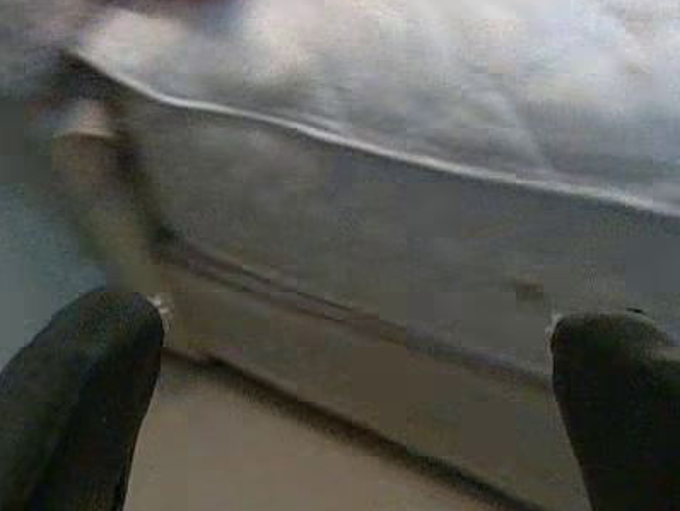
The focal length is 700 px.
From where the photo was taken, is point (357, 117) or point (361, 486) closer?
point (357, 117)

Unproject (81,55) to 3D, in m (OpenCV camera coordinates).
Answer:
(-0.305, -0.236, 0.806)

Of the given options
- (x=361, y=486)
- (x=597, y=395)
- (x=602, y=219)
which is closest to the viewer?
(x=597, y=395)

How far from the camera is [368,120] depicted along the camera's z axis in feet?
2.017

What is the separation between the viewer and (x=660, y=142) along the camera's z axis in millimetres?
455

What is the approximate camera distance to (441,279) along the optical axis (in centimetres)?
66.8

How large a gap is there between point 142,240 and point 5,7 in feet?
1.242

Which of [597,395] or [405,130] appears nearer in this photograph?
[597,395]

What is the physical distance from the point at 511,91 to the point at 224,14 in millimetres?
341

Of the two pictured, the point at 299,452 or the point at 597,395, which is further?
the point at 299,452

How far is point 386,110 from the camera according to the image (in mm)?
600

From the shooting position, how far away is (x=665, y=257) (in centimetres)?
48.6

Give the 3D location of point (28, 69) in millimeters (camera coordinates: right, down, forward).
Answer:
(-358, -214, 782)

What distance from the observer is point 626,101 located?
18.37 inches

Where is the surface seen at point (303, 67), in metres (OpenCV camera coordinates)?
(-0.034, -0.175, 0.649)

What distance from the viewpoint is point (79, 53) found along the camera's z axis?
806mm

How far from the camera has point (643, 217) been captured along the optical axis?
481 millimetres

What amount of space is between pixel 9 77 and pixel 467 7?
1.729 feet

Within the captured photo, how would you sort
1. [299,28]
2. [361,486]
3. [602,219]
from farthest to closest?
[361,486], [299,28], [602,219]

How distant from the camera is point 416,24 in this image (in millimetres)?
585

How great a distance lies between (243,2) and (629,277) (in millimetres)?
459

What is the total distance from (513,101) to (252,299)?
0.530 metres

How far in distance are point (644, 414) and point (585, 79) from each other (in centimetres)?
45.1
